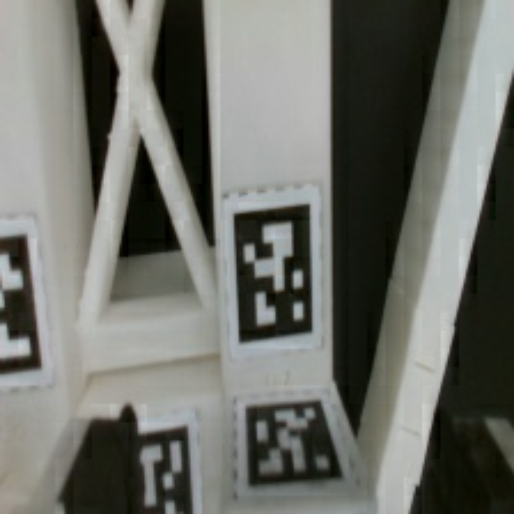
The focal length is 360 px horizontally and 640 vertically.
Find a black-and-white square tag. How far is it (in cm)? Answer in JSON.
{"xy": [271, 246], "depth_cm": 9.0}
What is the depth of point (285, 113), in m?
0.088
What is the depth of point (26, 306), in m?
0.091
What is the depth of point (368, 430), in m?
0.207
